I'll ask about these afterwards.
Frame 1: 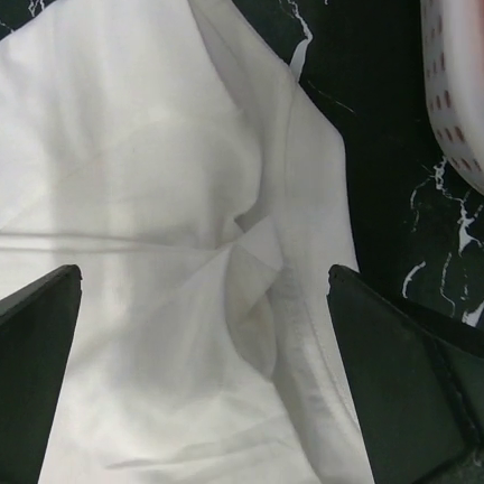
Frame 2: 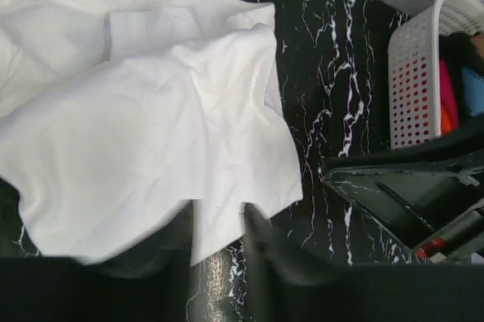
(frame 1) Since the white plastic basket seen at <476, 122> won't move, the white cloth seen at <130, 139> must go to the right in the image to meet it.
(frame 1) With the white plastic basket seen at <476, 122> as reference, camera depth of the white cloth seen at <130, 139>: farther.
